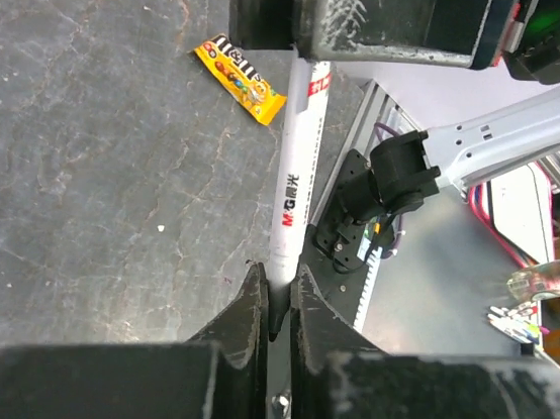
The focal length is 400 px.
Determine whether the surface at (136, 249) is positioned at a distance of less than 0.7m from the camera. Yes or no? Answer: Yes.
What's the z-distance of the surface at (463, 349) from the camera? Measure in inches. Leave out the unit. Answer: 24.5
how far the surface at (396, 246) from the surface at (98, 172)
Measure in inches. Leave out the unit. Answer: 16.8
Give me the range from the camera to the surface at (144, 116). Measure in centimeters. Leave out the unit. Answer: 43.7
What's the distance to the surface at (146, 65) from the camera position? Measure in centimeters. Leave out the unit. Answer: 46.4
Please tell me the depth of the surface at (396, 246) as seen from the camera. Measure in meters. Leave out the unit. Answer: 0.604
